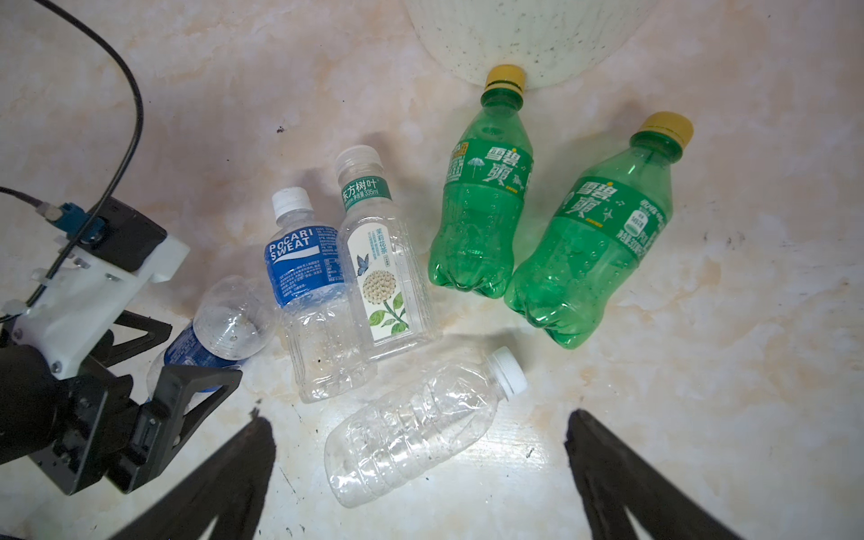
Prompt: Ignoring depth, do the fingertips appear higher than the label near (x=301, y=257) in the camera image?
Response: No

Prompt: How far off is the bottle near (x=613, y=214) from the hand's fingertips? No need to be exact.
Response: About 17 centimeters

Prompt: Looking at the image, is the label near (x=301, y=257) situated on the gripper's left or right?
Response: Left

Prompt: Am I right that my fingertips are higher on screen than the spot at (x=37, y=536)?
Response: Yes

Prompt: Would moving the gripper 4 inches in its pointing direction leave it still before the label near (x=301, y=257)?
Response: Yes

